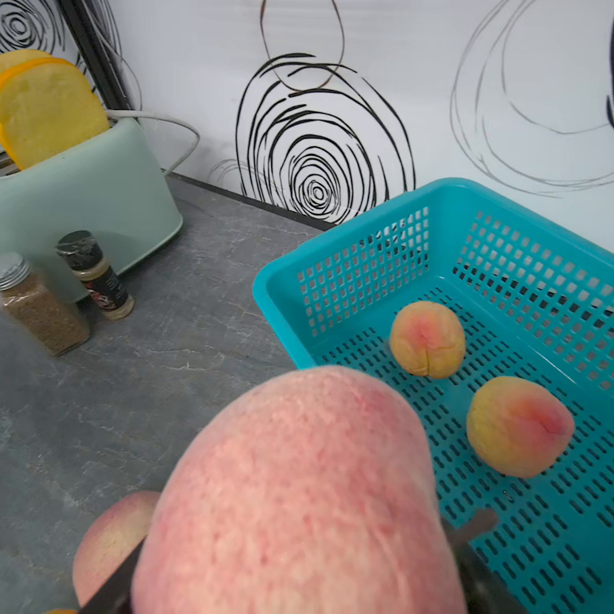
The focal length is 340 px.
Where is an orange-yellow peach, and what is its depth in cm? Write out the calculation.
Location: (521, 425)
Opposite edges: (486, 462), (546, 390)
Size in the image = sqrt((546 - 486)^2 + (462 - 390)^2) = 94 px
True size ≈ 6.6 cm
Distance from the camera = focal length * true size / size in the image = 340 * 6.6 / 94 = 23.9 cm
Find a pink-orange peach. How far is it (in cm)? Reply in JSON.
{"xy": [122, 525], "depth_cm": 23.1}
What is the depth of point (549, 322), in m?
0.326
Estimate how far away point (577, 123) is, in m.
0.328
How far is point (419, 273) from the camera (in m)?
0.414
